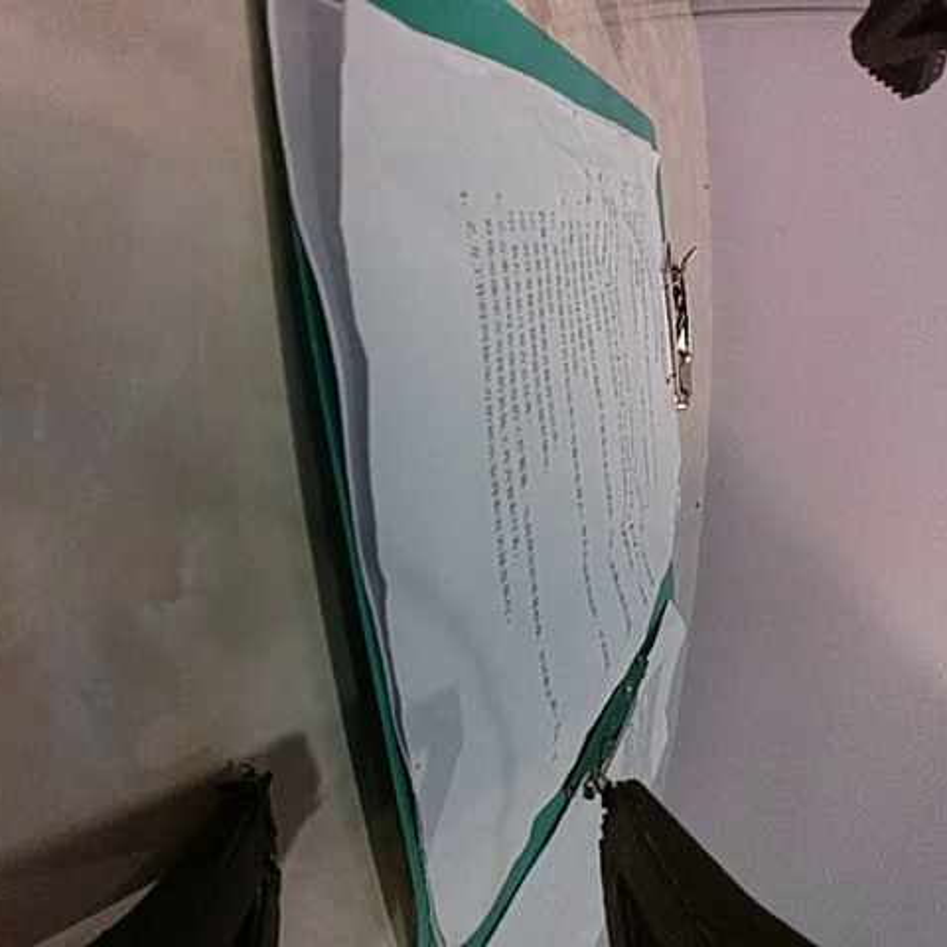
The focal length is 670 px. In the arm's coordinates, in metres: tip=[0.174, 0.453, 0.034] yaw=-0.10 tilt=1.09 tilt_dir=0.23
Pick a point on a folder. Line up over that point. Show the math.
Folder: pixel (492, 277)
Where the gripper would land: (305, 773)
Error right in the image ≈ 0.069 m
Error up in the image ≈ 0.088 m
Image right, in the arm's axes = (cos(yaw), sin(yaw)) = (cos(-0.10), sin(-0.10)) = (0.995, -0.100)
Image up, in the arm's axes = (-sin(yaw), cos(yaw)) = (0.100, 0.995)
Move = error right × image right + error up × image up = 0.069 × (0.995, -0.100) + 0.088 × (0.100, 0.995) = (0.077, 0.081) m
Goal = tip + move = (0.174, 0.453) + (0.077, 0.081) = (0.251, 0.534) m
Length of the move = √(0.077² + 0.081²) = 0.112 m
Already lined up (within 0.02 m)? 0.112 ≥ 0.02, so no
